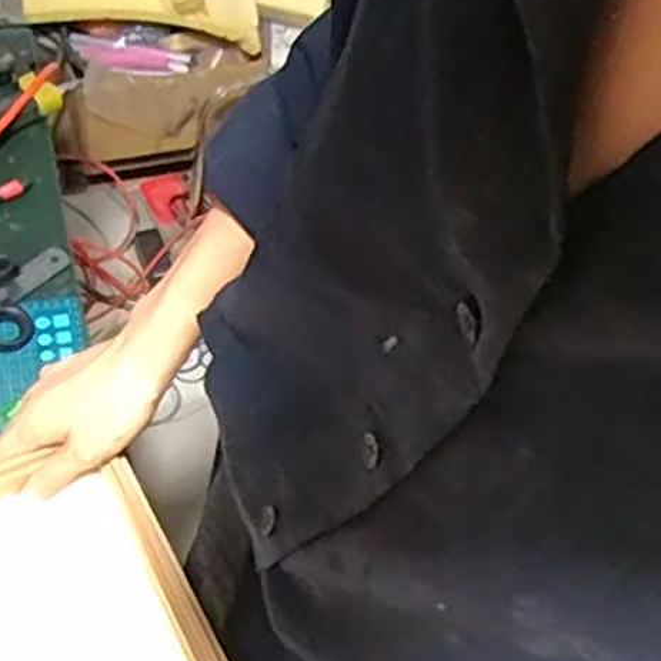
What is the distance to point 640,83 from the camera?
0.203 meters

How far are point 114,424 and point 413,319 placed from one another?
1.004 feet

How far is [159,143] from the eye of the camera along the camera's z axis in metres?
1.717

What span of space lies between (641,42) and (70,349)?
645 millimetres

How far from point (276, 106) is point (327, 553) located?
257 mm

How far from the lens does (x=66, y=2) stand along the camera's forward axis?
152.5cm

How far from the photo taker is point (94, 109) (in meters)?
1.600

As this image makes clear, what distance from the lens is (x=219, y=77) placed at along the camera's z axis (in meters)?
1.692

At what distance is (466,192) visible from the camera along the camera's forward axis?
0.213 metres

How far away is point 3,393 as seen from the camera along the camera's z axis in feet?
2.330

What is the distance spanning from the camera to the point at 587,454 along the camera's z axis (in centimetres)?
21.9

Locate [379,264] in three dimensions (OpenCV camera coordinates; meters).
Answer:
(0.012, -0.018, 0.254)

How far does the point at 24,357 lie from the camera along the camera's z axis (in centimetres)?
74.4

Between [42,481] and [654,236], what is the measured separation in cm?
42.3

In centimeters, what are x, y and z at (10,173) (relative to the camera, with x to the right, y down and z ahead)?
(-34.7, -17.1, 92.6)

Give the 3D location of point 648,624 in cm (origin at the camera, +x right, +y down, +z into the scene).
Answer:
(6.7, 6.4, 21.1)
